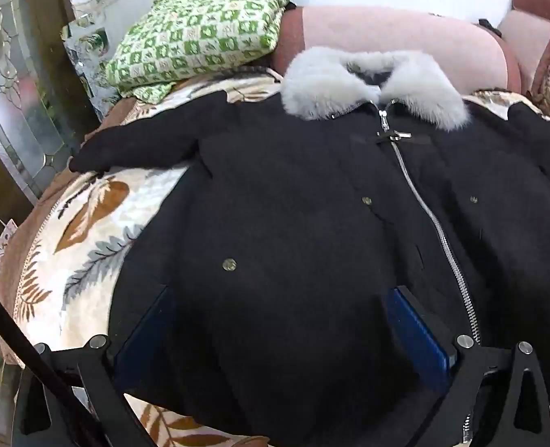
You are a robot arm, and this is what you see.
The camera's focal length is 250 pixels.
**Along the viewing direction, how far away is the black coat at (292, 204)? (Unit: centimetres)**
22.2

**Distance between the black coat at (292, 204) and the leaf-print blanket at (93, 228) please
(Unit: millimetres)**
266

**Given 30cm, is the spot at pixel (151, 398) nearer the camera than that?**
yes

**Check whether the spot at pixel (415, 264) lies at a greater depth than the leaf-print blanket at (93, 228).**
no

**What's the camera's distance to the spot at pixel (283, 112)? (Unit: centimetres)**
38.5

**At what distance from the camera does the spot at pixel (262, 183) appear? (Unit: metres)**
0.242

